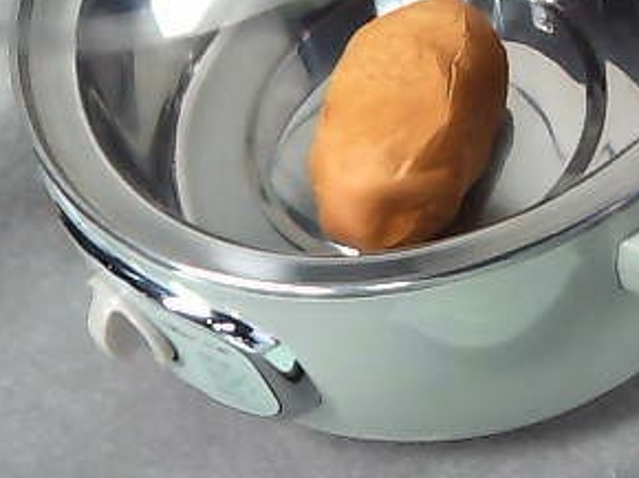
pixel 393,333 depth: 274 mm
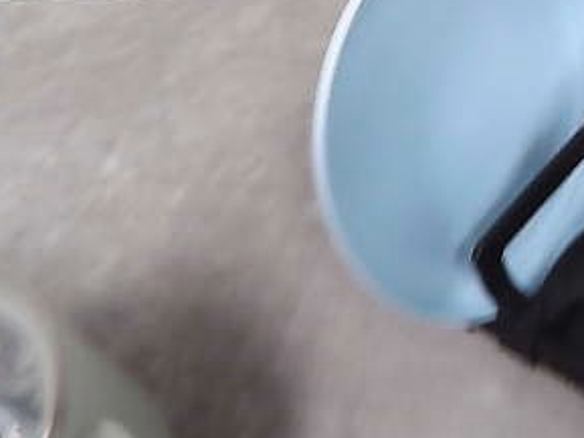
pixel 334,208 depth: 413 mm
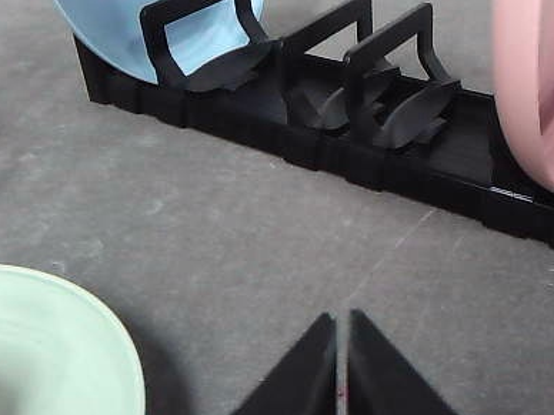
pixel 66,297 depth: 283 mm
